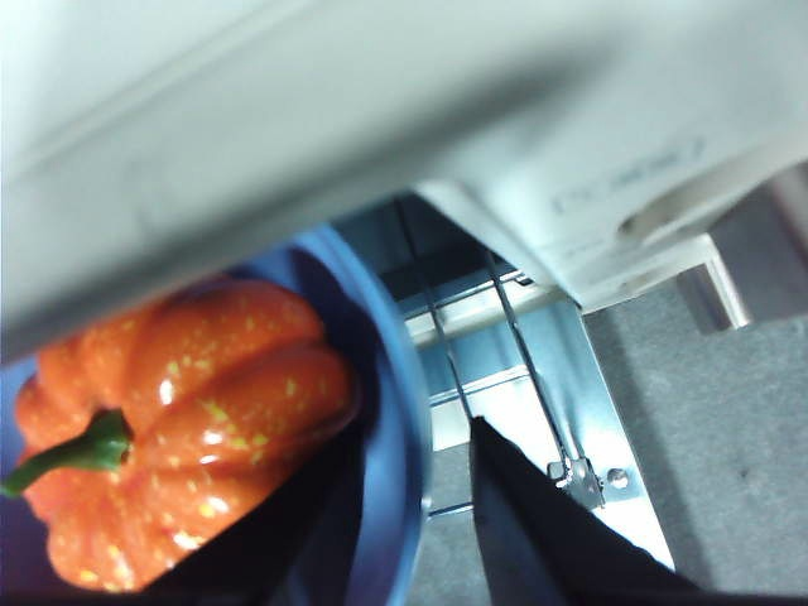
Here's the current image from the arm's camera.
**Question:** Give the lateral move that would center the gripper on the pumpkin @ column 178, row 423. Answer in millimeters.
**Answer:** 46mm to the left

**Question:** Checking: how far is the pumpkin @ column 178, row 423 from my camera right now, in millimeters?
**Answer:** around 110mm

